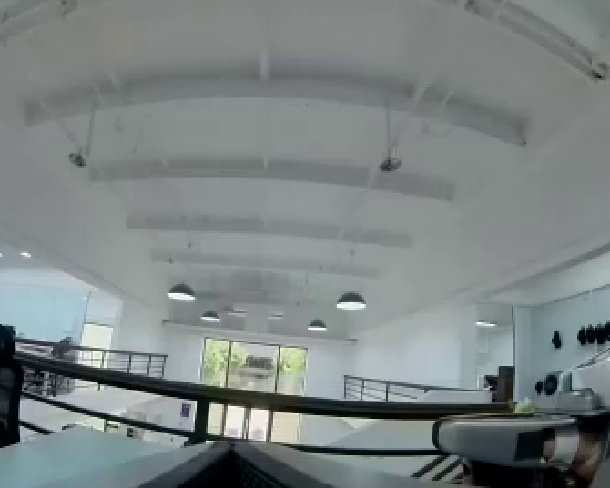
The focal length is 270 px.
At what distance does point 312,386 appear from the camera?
5926 mm

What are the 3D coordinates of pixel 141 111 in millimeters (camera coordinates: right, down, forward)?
(-1726, -1600, 2716)

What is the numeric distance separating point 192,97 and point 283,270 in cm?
391.4

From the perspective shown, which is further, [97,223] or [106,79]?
[97,223]

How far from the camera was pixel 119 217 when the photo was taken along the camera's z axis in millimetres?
4523

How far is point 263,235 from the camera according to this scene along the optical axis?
202.28 inches

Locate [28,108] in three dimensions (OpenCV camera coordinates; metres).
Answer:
(-2.950, -1.826, 2.107)

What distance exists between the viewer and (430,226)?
4983 millimetres

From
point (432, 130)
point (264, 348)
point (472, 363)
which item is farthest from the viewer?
point (264, 348)

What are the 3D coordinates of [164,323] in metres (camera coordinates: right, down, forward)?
(-3.370, 1.863, 5.870)

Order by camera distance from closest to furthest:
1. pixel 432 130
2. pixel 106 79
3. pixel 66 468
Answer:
pixel 66 468
pixel 106 79
pixel 432 130

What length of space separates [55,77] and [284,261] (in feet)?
16.025

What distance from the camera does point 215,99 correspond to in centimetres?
263.5

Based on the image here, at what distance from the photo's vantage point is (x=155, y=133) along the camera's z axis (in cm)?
309.4

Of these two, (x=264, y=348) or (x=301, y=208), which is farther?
(x=264, y=348)

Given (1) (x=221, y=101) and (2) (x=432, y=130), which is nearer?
(1) (x=221, y=101)

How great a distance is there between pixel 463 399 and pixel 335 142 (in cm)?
328.0

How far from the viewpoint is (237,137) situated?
339.2 centimetres

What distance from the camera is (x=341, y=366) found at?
629.5cm

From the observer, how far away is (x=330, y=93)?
9.017 ft

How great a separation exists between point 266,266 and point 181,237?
1.852 metres

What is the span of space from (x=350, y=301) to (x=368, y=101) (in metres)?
3.035

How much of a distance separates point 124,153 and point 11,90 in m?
1.661
